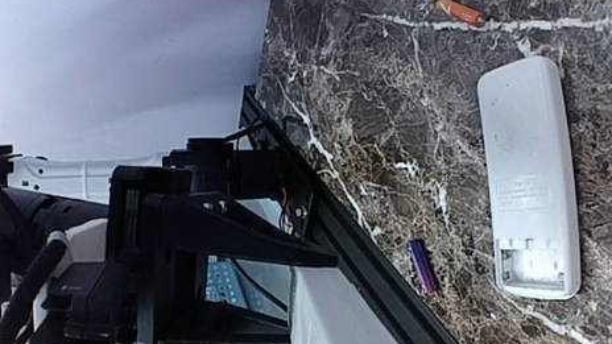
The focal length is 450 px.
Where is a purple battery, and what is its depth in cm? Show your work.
Position in the image: (416, 245)
Edge pixels: (414, 240), (432, 291)
Size in the image = sqrt((432 - 414)**2 + (291 - 240)**2) = 54 px
Physical size ~ 4.1 cm
Depth = focal length * physical size / size in the image = 450 * 4.1 / 54 = 34.2 cm
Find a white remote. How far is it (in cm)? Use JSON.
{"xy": [521, 98], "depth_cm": 23.0}
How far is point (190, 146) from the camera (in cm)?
48.5
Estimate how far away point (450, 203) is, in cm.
31.2
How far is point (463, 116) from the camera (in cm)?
29.5
